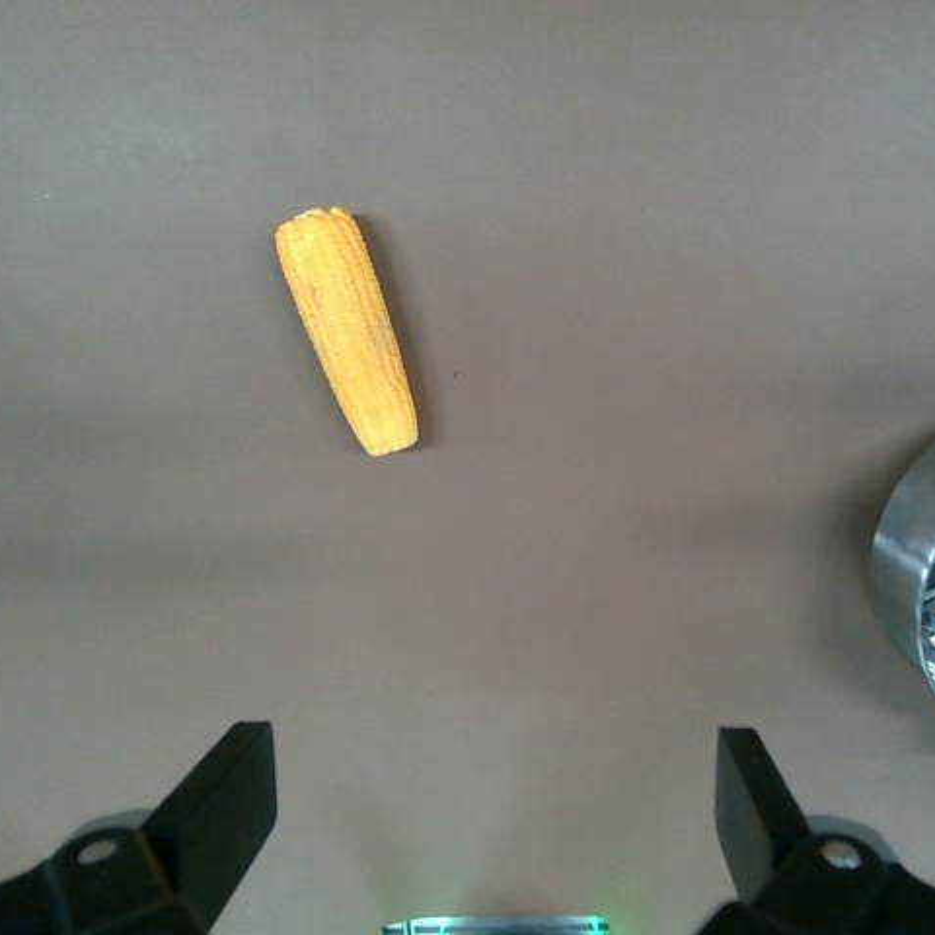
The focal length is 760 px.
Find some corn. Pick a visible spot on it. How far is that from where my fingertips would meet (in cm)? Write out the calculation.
Where the fingertips would meet: at (502, 745), depth ≈ 16.4 cm
Corn: at (324, 258), depth ≈ 43.9 cm
Ahead = object depth − fingertip depth = 43.9 − 16.4 = 27.5 cm
Right of the fingertips ≈ -12.2 cm
Down from the fingertips ≈ -18.4 cm
Total distance = √(ahead² + right² + down²) = √(27.5² + (-12.2)² + (-18.4)²) = 35.3 cm
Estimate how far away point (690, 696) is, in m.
0.582
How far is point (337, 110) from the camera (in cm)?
45.7
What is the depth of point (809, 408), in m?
0.513
